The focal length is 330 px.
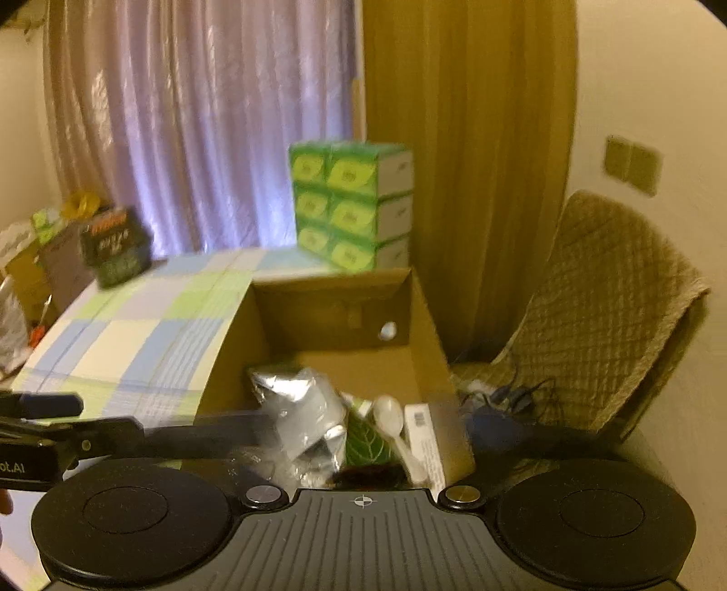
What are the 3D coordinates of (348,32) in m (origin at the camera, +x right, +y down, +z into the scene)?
(-0.060, -1.203, 1.084)

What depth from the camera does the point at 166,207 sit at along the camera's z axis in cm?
147.7

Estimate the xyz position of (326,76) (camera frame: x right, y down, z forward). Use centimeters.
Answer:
(-15.5, -103.4, 121.1)

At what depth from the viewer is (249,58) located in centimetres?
114.8

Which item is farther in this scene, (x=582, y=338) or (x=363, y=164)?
(x=582, y=338)

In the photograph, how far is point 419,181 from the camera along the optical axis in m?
0.718

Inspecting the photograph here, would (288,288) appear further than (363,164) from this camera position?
No

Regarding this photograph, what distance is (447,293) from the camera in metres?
0.900

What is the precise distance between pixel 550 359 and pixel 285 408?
0.634m

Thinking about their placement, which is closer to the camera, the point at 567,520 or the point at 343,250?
the point at 567,520

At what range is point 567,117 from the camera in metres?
0.606

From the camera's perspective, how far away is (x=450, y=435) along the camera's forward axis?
0.865 feet

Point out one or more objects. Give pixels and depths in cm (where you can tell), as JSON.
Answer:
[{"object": "box", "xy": [423, 328]}, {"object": "white carton", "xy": [423, 437], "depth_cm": 33.3}, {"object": "green leaf packet", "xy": [364, 443], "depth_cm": 31.2}, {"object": "white plastic spoon", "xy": [391, 418], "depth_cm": 37.3}, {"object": "foil bag", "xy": [296, 409], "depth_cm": 33.4}]

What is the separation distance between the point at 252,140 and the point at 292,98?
0.924ft

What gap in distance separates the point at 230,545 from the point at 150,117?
1.828m

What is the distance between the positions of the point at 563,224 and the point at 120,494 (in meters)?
0.819

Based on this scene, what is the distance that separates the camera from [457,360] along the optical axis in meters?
1.028

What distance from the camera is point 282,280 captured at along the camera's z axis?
43.4cm
